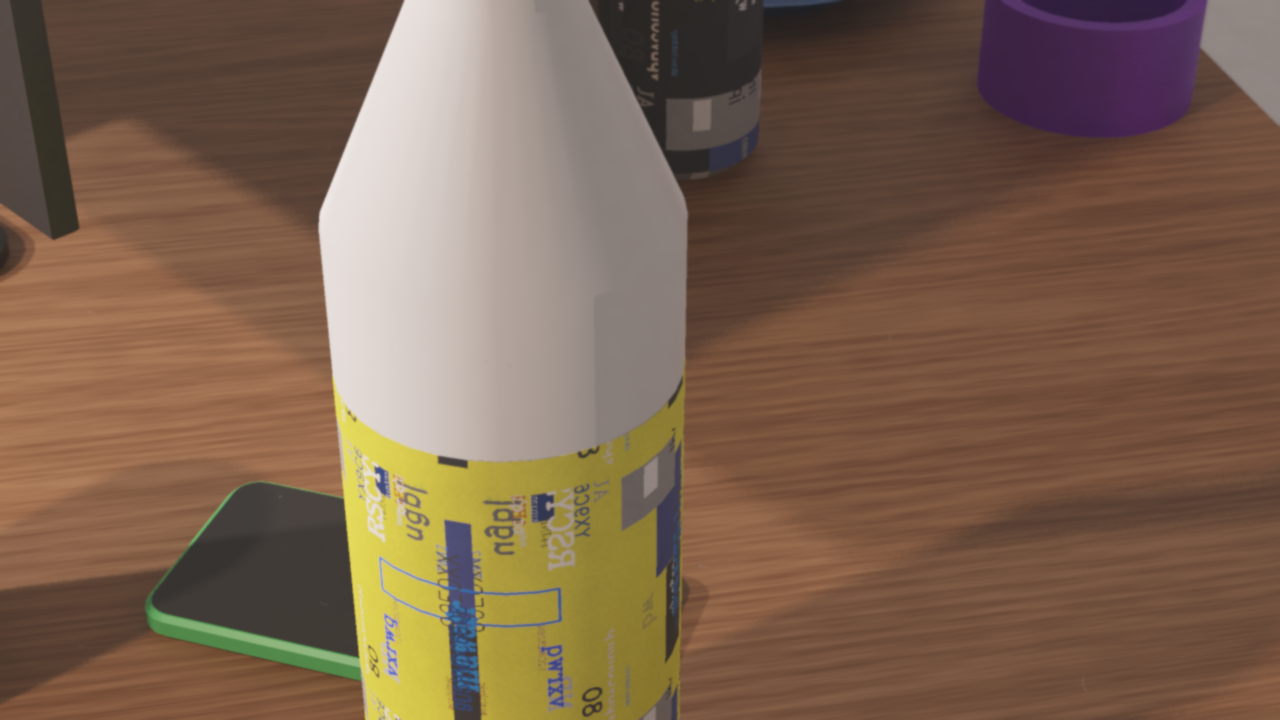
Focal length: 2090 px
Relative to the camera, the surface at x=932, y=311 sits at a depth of 0.75 metres.
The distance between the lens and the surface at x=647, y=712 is 0.48 metres.
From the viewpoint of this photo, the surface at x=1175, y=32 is 0.84 metres away.
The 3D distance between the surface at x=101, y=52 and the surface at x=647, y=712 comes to 0.55 metres.
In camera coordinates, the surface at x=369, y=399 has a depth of 0.43 metres.
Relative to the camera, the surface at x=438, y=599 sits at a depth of 0.44 metres.
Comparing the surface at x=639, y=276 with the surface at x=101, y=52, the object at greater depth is the surface at x=101, y=52.
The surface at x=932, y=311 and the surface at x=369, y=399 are 0.36 metres apart.
